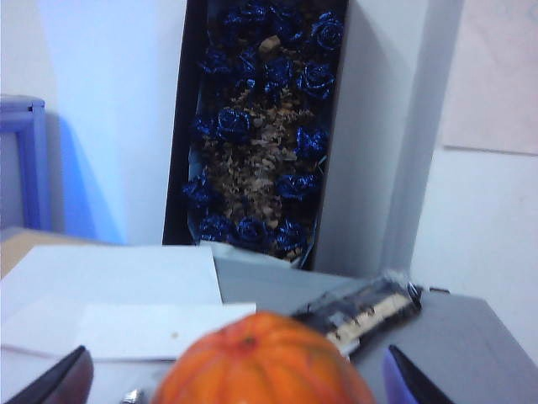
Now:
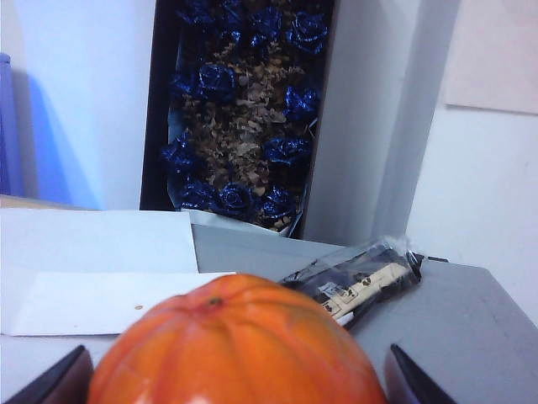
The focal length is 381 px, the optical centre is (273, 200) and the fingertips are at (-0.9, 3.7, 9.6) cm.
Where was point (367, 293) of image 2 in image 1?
[372, 323]
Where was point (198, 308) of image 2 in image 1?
[237, 346]
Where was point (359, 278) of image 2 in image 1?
[364, 309]
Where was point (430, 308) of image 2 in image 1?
[431, 336]
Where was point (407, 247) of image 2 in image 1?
[408, 280]
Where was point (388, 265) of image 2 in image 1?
[391, 297]
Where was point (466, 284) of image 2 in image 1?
[464, 314]
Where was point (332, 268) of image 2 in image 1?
[340, 300]
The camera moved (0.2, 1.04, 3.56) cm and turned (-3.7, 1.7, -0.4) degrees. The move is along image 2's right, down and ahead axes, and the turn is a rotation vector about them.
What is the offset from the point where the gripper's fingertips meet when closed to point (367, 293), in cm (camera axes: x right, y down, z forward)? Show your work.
Same point in image 1: (372, 323)
Lens distortion: small
With the camera's turn undone = (372, 323) rotated by (3.7, -1.7, 0.4) degrees = (358, 296)
Disparity in x = 358 - 367 = -9 px, too small to triangulate
Estimated depth: about 22.7 cm
Right of the camera = (x - centre x) * depth / focal length = (367 - 273) * 22.7 / 381 = 5.6 cm
Down from the camera = (y - centre y) * depth / focal length = (293 - 200) * 22.7 / 381 = 5.5 cm
Offset = (right, down, depth) - fingertips = (5.6, 5.5, 22.7) - (-0.9, 3.7, 9.6) = (6.5, 1.8, 13.1) cm
Would closing now pinch that exact spot? no
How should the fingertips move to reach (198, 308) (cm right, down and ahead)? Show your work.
Same point in image 1: (237, 346)
Lens distortion: small
With the camera's turn undone = (237, 346) rotated by (3.7, -1.7, 0.4) degrees = (226, 319)
Disparity in x = 226 - 198 = 28 px
Pixels from centre = 226 - 273 = -47 px
Depth = (focal length * move right - pixels from centre * move ahead) / disparity = (381 * 0.2 - (-47) * 3.56) / 28 = (76.2 - (-167.32)) / 28 = 243.52 / 28 = 8.7 cm
Right of the camera = (x - centre x) * depth / focal length = (198 - 273) * 8.7 / 381 = -1.7 cm
Down from the camera = (y - centre y) * depth / focal length = (308 - 200) * 8.7 / 381 = 2.5 cm
Offset = (right, down, depth) - fingertips = (-1.7, 2.5, 8.7) - (-0.9, 3.7, 9.6) = (-0.8, -1.2, -0.9) cm
Would closing now pinch that exact spot? maybe
